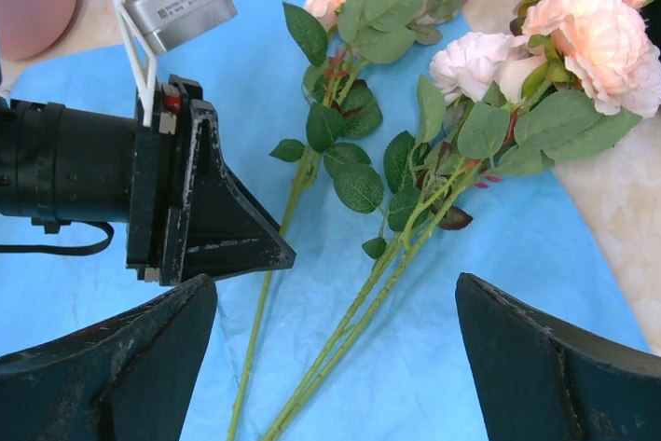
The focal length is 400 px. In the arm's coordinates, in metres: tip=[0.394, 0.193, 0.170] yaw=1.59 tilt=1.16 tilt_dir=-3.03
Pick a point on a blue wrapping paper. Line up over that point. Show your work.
Blue wrapping paper: pixel (396, 398)
Spot straight below the gripper: (383, 311)
Offset right in the image ≈ 0.007 m
Offset up in the image ≈ -0.059 m
Image right, in the arm's axes = (cos(yaw), sin(yaw)) = (cos(1.59), sin(1.59)) = (-0.019, 1.000)
Image up, in the arm's axes = (-sin(yaw), cos(yaw)) = (-1.000, -0.019)
Move = offset right × image right + offset up × image up = 0.007 × (-0.019, 1.000) + (-0.059) × (-1.000, -0.019) = (0.059, 0.008) m
New position = tip + move = (0.394, 0.193) + (0.059, 0.008) = (0.453, 0.201) m
Length of the move = √(0.059² + 0.008²) = 0.060 m
Lined up already (within 0.02 m)? 0.060 ≥ 0.02, so no
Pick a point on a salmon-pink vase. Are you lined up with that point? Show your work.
Salmon-pink vase: pixel (31, 20)
Spot straight below the gripper: (383, 311)
Offset right in the image ≈ -0.328 m
Offset up in the image ≈ 0.276 m
Image right, in the arm's axes = (cos(yaw), sin(yaw)) = (cos(1.59), sin(1.59)) = (-0.019, 1.000)
Image up, in the arm's axes = (-sin(yaw), cos(yaw)) = (-1.000, -0.019)
Move = offset right × image right + offset up × image up = -0.328 × (-0.019, 1.000) + 0.276 × (-1.000, -0.019) = (-0.270, -0.333) m
New position = tip + move = (0.394, 0.193) + (-0.270, -0.333) = (0.124, -0.140) m
Length of the move = √((-0.270)² + (-0.333)²) = 0.429 m
Lined up (within 0.02 m)? 0.429 ≥ 0.02, so no
